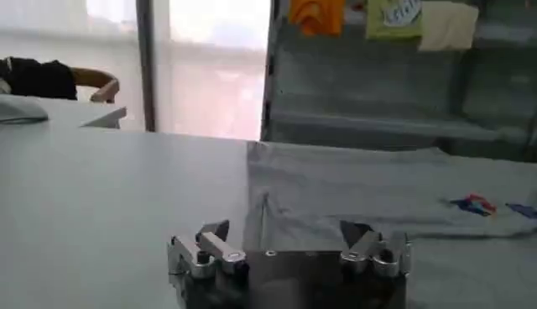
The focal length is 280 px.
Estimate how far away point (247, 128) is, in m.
1.669
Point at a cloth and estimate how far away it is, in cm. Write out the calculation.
Pixel: (450, 18)
Opposite edges: (422, 25), (475, 29)
Apparent size = sqrt((475 - 422)^2 + (29 - 25)^2) = 53 px
Actual size: about 18.9 cm
Depth = focal length * actual size / apparent size = 280 * 18.9 / 53 = 99.8 cm
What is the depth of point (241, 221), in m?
0.290
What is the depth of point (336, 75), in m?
1.359
